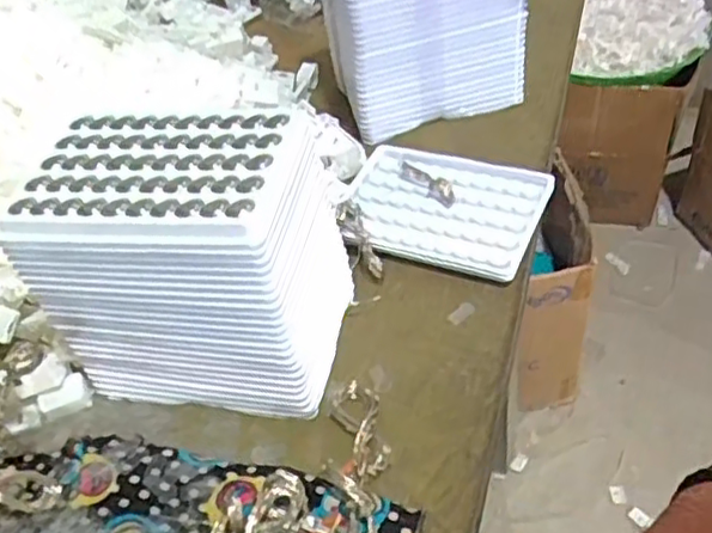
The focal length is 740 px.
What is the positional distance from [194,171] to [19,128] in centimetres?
18.5

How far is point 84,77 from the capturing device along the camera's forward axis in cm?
50.6

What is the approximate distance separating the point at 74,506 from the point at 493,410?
0.212 m

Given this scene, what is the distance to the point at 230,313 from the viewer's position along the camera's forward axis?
1.164 feet

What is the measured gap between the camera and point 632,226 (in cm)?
143.5

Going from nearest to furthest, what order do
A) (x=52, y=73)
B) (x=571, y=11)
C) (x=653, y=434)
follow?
1. (x=52, y=73)
2. (x=571, y=11)
3. (x=653, y=434)

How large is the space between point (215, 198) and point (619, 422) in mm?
980

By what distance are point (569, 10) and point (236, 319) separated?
0.451m

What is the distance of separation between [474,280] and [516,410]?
2.489 feet

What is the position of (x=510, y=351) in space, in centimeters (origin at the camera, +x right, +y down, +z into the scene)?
(8.6, 4.8, 41.1)

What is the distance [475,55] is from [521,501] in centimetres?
73.8

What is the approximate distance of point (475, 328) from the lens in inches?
16.62

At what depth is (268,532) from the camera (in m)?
0.338

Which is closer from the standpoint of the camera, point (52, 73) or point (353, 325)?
point (353, 325)

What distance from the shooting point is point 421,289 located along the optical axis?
0.453 meters

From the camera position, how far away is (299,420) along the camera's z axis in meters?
0.393

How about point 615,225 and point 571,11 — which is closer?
point 571,11

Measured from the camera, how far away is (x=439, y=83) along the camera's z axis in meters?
0.546

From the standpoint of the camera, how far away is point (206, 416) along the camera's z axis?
408 millimetres

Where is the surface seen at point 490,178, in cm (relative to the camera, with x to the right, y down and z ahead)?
(8.9, -5.9, 49.2)

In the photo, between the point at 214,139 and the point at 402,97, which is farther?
the point at 402,97

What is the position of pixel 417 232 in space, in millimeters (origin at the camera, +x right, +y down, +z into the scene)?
(39, -22, 470)

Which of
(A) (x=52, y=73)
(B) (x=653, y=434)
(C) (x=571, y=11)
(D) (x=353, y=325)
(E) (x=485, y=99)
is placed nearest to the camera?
(D) (x=353, y=325)
